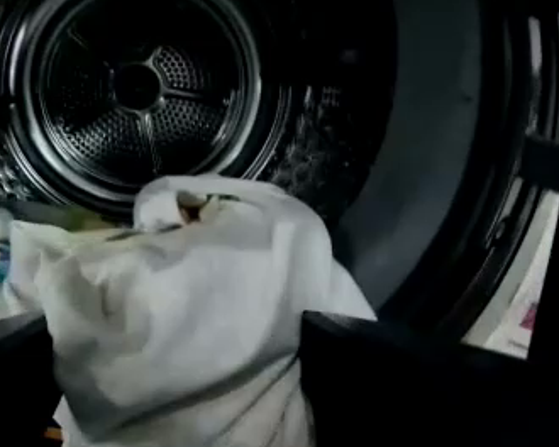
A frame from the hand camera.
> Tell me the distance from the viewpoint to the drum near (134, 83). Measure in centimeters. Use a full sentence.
Looking through the camera, the drum near (134, 83) is about 38.0 cm away.
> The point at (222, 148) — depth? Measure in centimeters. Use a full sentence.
The z-distance from the camera to the point at (222, 148) is 47.5 cm.
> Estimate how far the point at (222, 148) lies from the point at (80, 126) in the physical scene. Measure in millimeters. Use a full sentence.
Taking depth into account, the point at (80, 126) and the point at (222, 148) are 288 mm apart.
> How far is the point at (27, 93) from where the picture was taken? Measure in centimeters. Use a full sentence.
The depth of the point at (27, 93) is 27.1 cm.
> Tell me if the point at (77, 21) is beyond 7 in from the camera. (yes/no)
yes
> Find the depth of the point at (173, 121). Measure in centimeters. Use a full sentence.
The z-distance from the camera to the point at (173, 121) is 43.6 cm.
